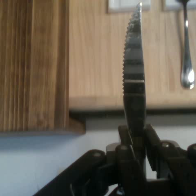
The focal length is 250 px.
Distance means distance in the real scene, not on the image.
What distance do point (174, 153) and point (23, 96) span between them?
0.765ft

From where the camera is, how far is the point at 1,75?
32.6cm

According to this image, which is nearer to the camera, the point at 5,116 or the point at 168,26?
the point at 5,116

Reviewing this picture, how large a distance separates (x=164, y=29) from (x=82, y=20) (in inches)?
5.78

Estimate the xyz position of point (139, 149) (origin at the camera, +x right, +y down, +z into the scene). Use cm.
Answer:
(2.8, 3.5, 16.7)

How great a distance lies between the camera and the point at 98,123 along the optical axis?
444 millimetres

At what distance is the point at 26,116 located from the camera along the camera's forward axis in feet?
1.022

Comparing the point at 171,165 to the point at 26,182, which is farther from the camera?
the point at 26,182

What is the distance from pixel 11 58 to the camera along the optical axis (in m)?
0.329

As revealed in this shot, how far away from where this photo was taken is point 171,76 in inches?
16.58

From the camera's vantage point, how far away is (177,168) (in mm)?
107

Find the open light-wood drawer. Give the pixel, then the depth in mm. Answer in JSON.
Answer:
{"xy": [96, 62], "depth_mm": 438}

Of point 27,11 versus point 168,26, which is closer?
point 27,11

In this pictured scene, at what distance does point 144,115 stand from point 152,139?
0.020 m

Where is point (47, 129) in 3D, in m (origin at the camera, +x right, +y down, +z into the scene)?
(-0.063, 0.039, 0.308)

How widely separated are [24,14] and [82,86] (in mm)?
153

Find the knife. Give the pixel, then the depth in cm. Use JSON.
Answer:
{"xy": [134, 78], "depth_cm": 16.3}

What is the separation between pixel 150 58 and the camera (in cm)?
43.0

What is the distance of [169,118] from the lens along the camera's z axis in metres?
0.430
